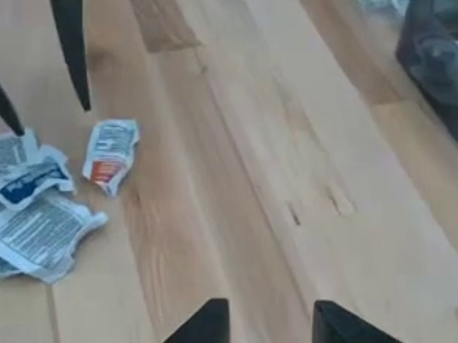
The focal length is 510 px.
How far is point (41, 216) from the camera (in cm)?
27.1
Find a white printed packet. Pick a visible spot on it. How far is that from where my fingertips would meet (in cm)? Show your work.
Where the fingertips would meet: pixel (271, 318), depth ≈ 10.9 cm
White printed packet: pixel (115, 137), depth ≈ 30.3 cm
Forward = object depth - fingertip depth = 30.3 - 10.9 = 19.4 cm
Right of the fingertips ≈ -7.5 cm
Down from the fingertips ≈ -7.6 cm
Distance = √(forward² + right² + down²) = √(19.4² + (-7.5)² + (-7.6)²) = 22.1 cm
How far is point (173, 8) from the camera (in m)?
0.384
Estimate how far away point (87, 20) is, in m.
0.368
